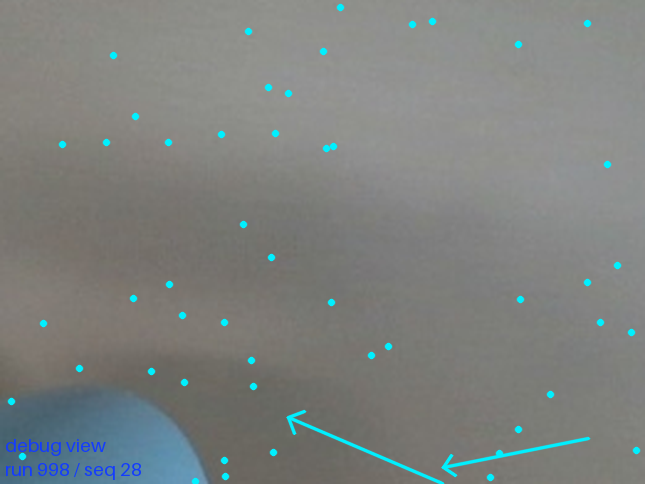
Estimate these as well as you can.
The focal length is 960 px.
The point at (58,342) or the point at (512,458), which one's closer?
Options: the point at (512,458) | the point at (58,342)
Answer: the point at (58,342)
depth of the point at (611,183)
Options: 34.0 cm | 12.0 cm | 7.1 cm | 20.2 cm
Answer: 34.0 cm
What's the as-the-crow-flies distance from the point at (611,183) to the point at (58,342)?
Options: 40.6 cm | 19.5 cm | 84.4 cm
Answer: 19.5 cm
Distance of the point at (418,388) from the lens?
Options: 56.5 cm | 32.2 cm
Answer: 32.2 cm
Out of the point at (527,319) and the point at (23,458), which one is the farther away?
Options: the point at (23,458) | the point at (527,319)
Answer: the point at (527,319)
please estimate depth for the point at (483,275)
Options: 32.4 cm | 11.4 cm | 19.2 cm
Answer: 32.4 cm
